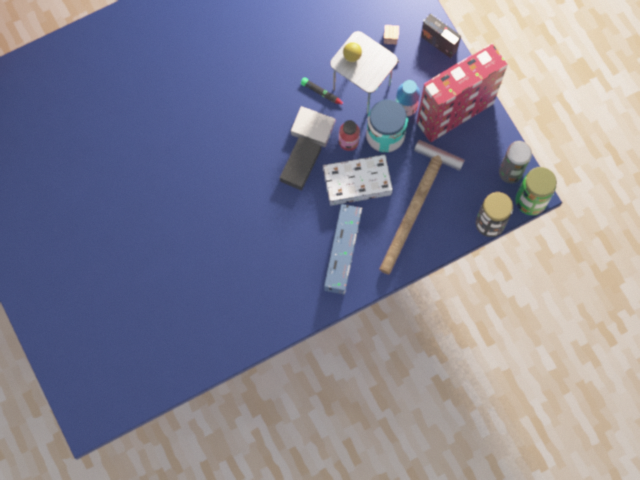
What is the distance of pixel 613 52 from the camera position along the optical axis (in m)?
3.510

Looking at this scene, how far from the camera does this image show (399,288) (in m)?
2.638

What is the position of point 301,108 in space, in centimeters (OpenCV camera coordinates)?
(-4.1, -29.3, 271.9)

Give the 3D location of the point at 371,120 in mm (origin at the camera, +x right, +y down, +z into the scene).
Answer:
(111, -257, 2619)

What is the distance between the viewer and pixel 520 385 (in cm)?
325.0

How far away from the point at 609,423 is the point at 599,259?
0.449 metres

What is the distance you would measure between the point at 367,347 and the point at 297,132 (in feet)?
2.629

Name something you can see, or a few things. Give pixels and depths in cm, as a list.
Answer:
- jar [386, 125]: 261.6 cm

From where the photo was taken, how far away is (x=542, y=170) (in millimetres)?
2561

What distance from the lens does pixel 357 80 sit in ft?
8.580

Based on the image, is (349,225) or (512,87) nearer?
(349,225)

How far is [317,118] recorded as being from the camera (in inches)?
106.77

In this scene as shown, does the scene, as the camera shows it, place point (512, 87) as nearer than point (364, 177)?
No

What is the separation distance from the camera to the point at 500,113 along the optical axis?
9.003ft

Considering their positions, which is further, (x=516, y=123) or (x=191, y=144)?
(x=516, y=123)

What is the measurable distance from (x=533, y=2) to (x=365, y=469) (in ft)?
4.707

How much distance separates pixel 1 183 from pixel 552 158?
5.061 feet

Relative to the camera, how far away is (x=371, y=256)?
8.710ft
